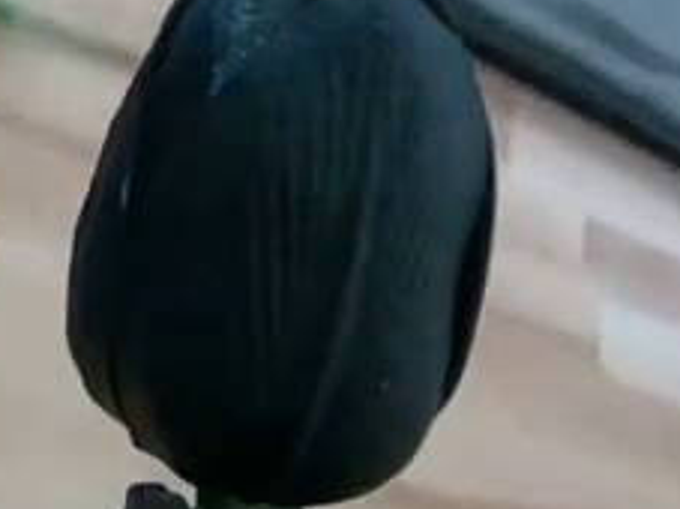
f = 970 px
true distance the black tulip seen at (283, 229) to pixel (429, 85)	1.7 cm
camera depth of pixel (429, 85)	8.5 cm
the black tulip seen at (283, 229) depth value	8.0 cm
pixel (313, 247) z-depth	8.1 cm
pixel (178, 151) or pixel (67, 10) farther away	pixel (67, 10)
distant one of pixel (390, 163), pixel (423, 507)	pixel (423, 507)
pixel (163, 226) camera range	8.1 cm
